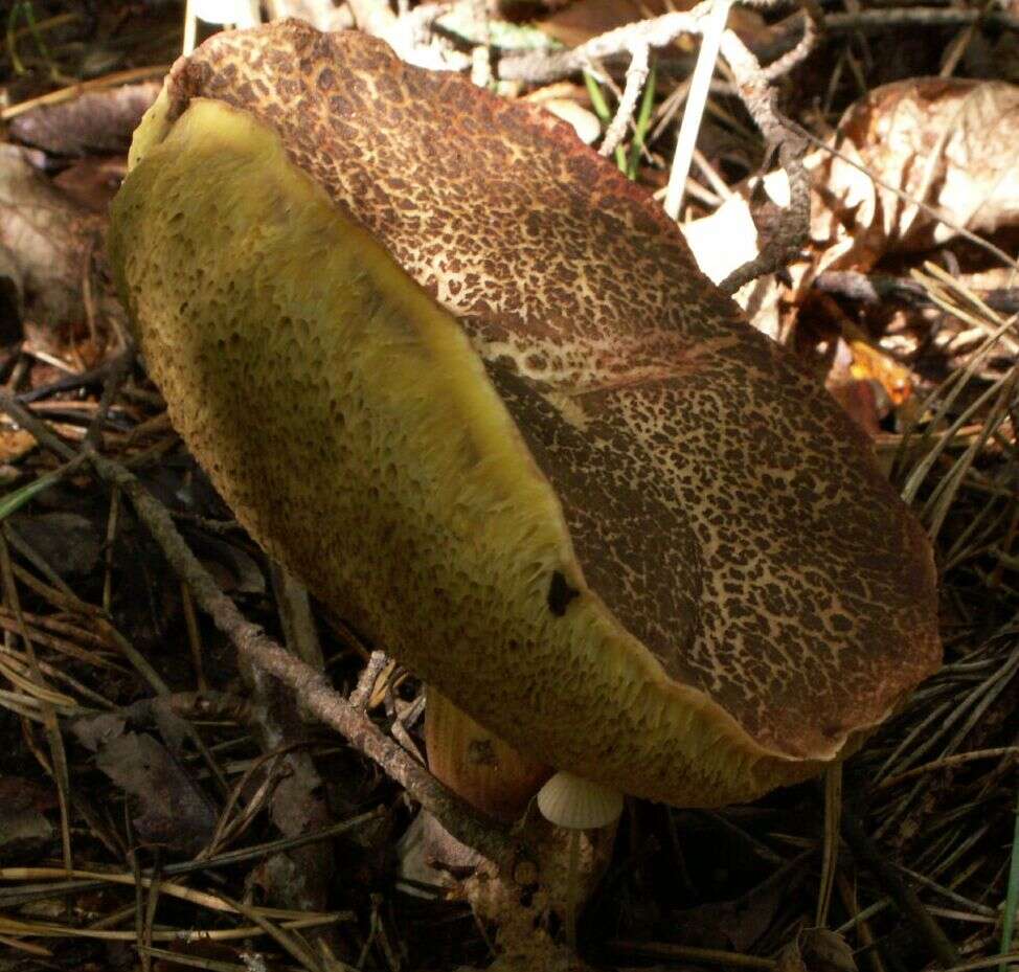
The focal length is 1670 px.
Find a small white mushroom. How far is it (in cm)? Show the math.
Position in the image: (575, 818)
Opposite edges: (571, 950), (580, 776)
Apparent size = sqrt((580 - 571)^2 + (950 - 776)^2) = 174 px
Physical size: about 1.5 cm
Depth = focal length * physical size / apparent size = 1670 * 1.5 / 174 = 14.4 cm
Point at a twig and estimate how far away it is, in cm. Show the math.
Position in the image: (788, 160)
Opposite edges: (733, 32), (782, 265)
Apparent size = sqrt((782 - 733)^2 + (265 - 32)^2) = 238 px
Physical size: about 2.7 cm
Depth = focal length * physical size / apparent size = 1670 * 2.7 / 238 = 18.9 cm
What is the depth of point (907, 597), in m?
0.14
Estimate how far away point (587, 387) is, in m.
0.14
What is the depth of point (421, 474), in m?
0.12
